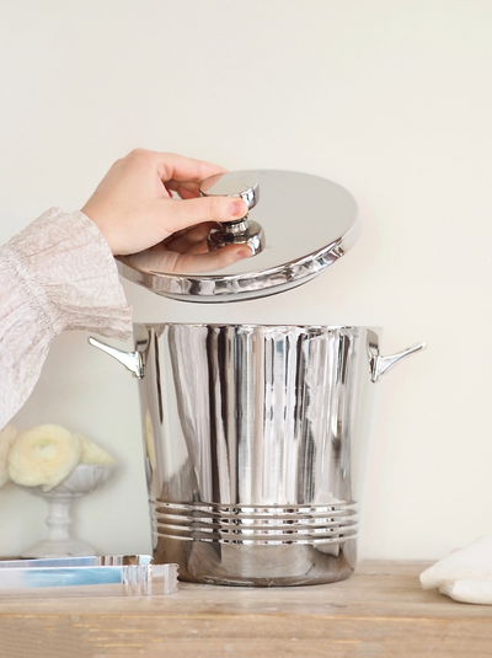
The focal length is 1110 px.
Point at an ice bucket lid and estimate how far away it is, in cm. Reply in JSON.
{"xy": [267, 229], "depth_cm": 83.6}
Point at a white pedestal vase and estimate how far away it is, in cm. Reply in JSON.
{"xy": [63, 511], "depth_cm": 93.7}
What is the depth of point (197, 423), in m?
0.807
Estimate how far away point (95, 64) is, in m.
1.008
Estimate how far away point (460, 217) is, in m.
0.975
